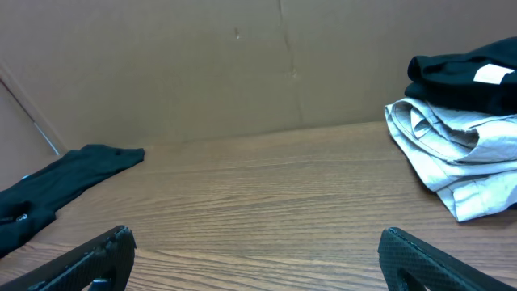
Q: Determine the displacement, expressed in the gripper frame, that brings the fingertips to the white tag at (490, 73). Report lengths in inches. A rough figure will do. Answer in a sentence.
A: In the tool frame, the white tag at (490, 73) is offset from the fingertips by 11 inches to the right, 1 inch up and 9 inches forward.
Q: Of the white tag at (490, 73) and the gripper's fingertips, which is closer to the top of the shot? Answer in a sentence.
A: The white tag at (490, 73) is nearer the top of the shot than the gripper's fingertips.
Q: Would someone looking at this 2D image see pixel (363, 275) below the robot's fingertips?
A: Yes.
